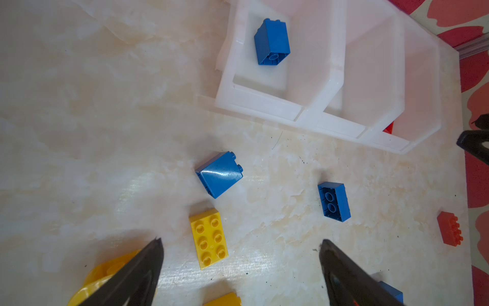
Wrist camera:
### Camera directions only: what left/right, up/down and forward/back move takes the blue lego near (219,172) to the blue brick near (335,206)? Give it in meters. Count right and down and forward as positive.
(0.161, 0.056, 0.072)

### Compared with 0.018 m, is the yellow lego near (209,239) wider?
yes

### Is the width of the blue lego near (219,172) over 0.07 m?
no

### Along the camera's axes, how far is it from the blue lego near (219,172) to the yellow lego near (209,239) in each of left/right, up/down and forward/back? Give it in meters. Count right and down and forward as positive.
(-0.011, 0.068, 0.004)

